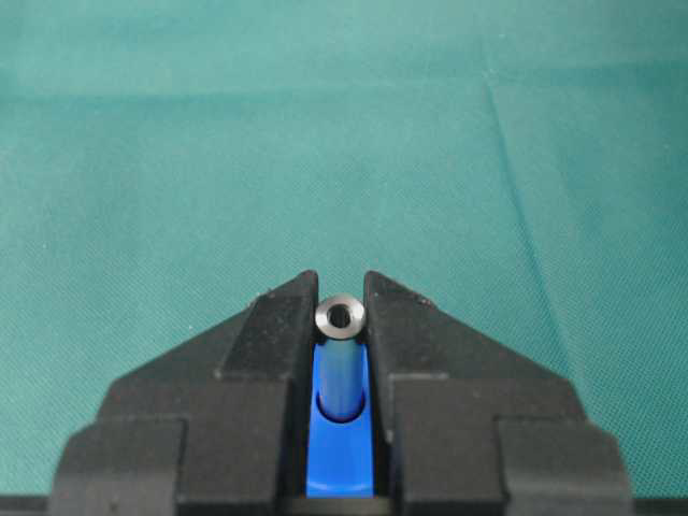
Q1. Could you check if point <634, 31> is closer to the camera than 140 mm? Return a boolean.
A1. False

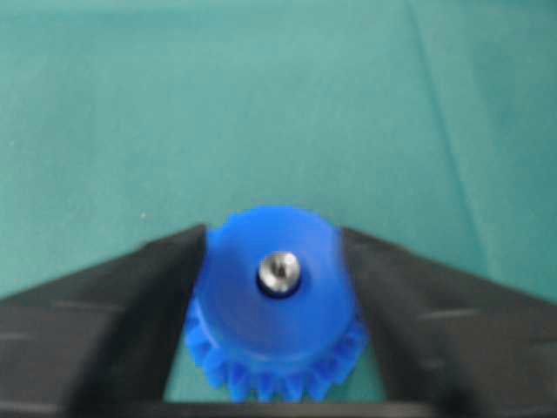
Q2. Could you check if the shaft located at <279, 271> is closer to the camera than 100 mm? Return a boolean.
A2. False

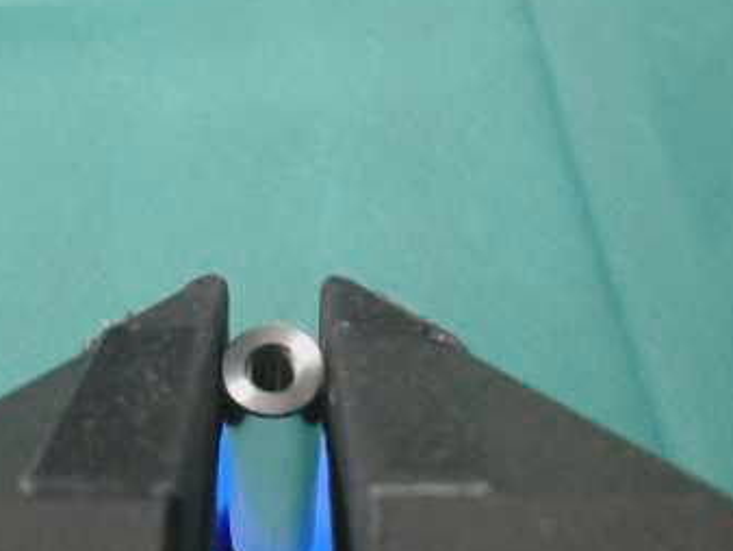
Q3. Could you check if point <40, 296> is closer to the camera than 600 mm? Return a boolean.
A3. True

